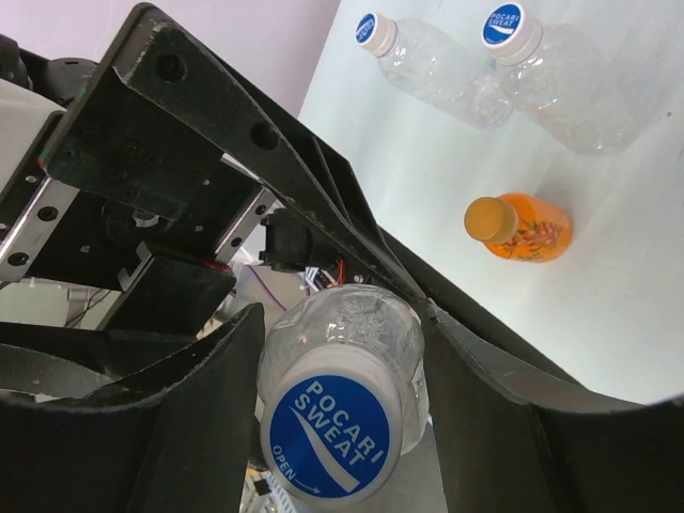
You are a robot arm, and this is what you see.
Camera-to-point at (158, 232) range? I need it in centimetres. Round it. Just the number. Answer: 18
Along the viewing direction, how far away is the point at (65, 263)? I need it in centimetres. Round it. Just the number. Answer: 17
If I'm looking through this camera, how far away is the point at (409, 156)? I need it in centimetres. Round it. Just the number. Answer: 59
